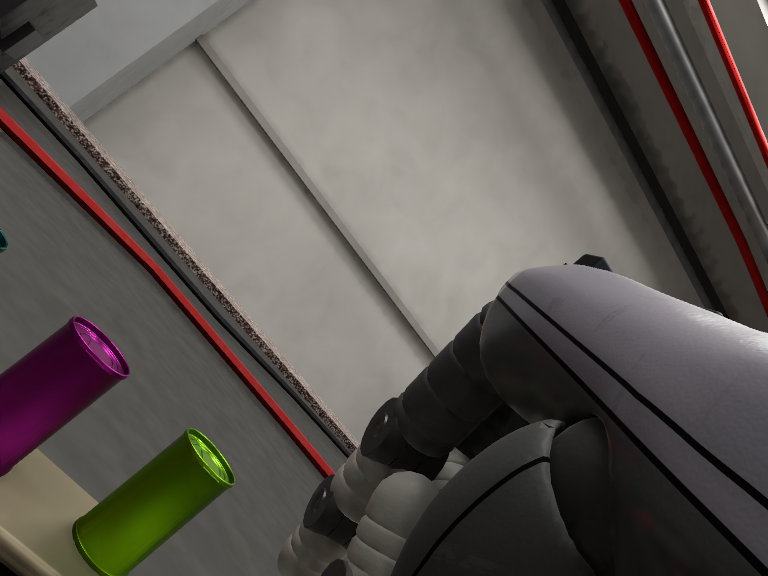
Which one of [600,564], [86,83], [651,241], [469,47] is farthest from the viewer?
[651,241]

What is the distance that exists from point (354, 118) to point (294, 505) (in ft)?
11.432

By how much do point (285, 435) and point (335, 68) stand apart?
3.164 m

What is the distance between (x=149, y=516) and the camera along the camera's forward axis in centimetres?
36.2

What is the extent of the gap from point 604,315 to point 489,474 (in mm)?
29

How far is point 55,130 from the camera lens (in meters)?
1.593

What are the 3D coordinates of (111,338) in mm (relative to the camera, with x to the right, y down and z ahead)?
(-345, 64, 790)

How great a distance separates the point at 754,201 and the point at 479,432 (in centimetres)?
463.0

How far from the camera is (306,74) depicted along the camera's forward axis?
401.2 centimetres

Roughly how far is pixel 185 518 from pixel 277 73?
154.47 inches

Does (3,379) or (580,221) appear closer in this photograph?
(3,379)

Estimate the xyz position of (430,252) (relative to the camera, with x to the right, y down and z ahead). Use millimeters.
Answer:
(336, -256, 4506)

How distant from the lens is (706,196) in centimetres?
470.4

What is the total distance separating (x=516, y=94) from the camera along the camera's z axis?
4492 mm

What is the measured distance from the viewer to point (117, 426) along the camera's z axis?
59.6 cm

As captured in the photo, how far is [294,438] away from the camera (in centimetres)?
142.0

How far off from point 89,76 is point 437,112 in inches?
87.92

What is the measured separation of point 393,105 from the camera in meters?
4.226

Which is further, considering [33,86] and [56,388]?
[33,86]

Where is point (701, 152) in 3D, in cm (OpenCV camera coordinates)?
(216.4, -92.4, 425.3)

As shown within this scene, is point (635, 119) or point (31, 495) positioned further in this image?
point (635, 119)

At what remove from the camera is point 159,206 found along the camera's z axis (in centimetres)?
388.1

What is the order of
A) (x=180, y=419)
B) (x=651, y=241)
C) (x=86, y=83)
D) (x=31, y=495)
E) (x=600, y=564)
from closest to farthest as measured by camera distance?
(x=600, y=564) → (x=31, y=495) → (x=180, y=419) → (x=86, y=83) → (x=651, y=241)
